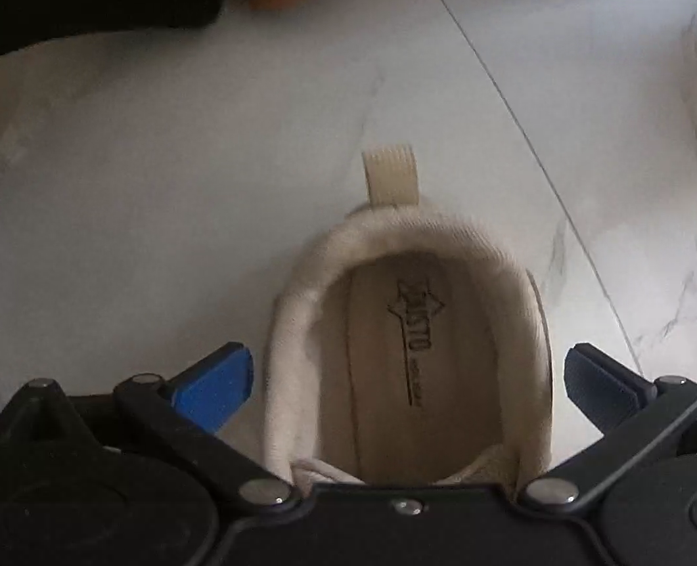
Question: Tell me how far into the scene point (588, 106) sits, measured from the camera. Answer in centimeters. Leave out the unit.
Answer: 22.2

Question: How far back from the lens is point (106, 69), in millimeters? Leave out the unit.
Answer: 262

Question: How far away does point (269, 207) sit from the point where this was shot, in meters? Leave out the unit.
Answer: 0.229

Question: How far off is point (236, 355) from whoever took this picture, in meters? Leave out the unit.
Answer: 0.128

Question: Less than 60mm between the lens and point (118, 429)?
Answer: No.

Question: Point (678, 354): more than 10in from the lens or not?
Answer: No.

